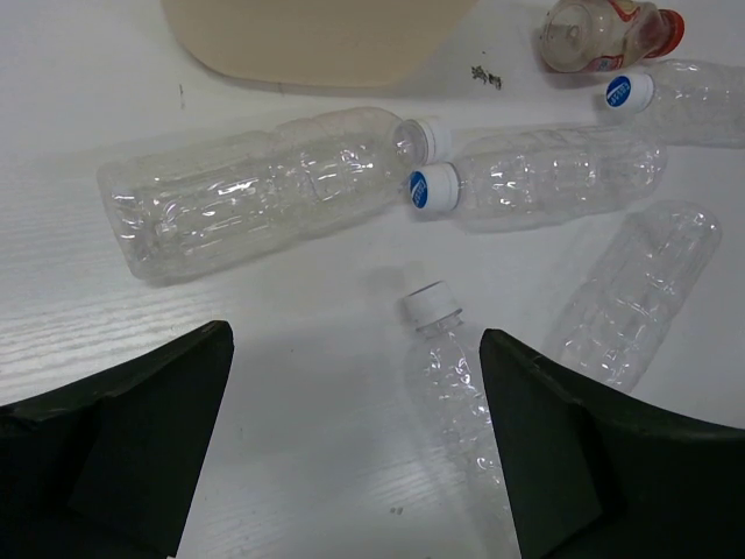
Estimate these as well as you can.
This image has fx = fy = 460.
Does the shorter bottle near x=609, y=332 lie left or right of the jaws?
right
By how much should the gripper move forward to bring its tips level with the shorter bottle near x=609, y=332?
0.131 m
